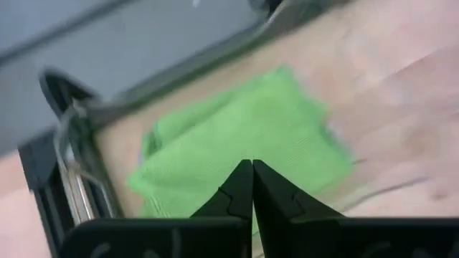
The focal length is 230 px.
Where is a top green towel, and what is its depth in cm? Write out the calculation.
Location: (244, 136)
Edges: (140, 195), (324, 119)
Size in the image = √((324 - 140)² + (195 - 119)²) = 199 px
Actual size ≈ 19.8 cm
Depth = focal length × actual size / size in the image = 230 × 19.8 / 199 = 22.9 cm
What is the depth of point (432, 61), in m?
0.27
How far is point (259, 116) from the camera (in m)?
0.23
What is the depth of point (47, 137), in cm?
26.6
